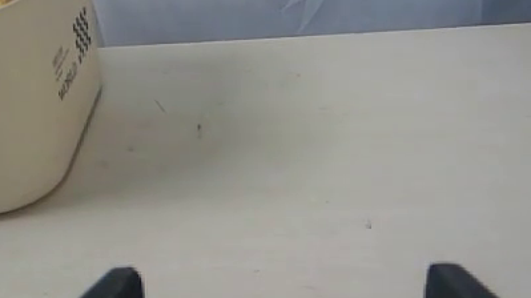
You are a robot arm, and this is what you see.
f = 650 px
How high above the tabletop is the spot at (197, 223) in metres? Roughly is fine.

0.00 meters.

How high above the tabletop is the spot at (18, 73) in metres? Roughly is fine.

0.10 meters.

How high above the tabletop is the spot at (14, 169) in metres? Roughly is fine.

0.03 meters.

